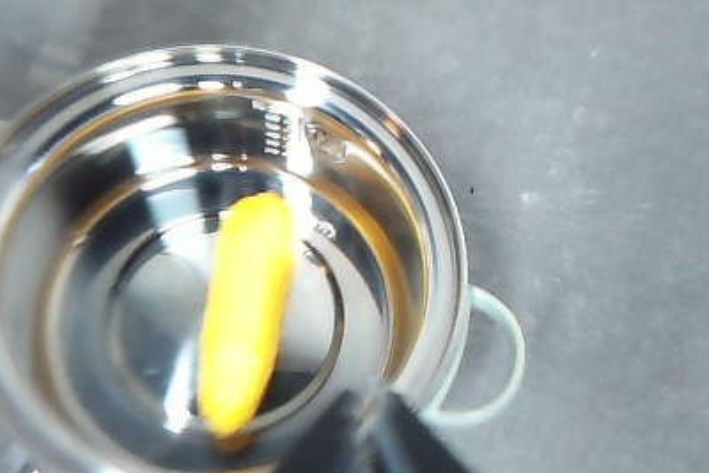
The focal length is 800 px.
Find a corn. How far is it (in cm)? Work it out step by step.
Pixel: (249, 286)
Endpoints: (222, 437), (266, 193)
Size in the image = √((266 - 222)² + (437 - 193)²) = 248 px
Physical size ≈ 14.2 cm
Distance from the camera = focal length × physical size / size in the image = 800 × 14.2 / 248 = 45.8 cm
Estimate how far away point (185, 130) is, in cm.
43.3
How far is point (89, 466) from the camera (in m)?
0.343
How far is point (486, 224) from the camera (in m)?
0.553
